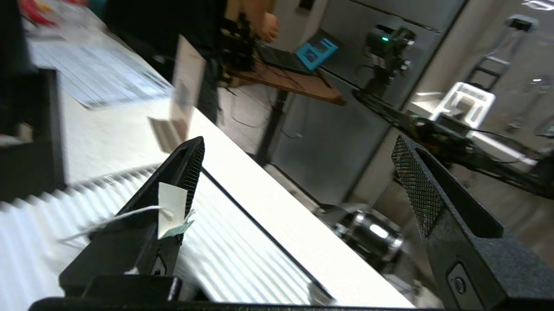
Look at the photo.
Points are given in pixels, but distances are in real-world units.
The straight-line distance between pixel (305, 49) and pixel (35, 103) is 48.5 inches.
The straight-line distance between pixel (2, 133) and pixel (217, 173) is 9.8 inches.
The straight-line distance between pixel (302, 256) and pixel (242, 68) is 32.7 inches.
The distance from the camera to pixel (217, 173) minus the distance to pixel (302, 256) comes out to 3.1 inches.
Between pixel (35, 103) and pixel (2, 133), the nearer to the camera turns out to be pixel (2, 133).
